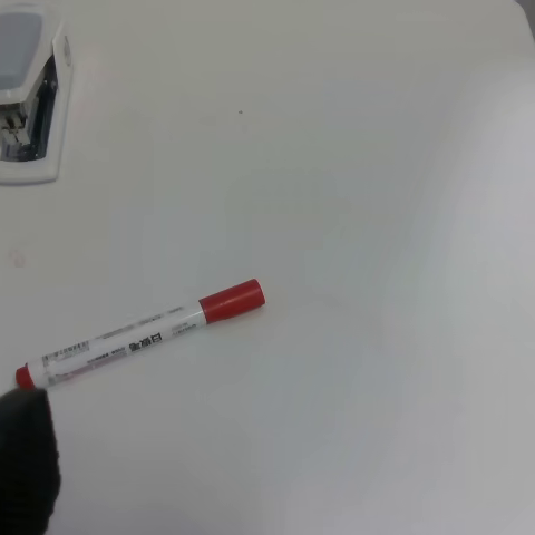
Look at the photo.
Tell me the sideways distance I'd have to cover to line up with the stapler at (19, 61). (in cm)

My estimate is 19.0 cm to the left.

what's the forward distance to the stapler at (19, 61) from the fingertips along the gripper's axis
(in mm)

Still 368 mm.

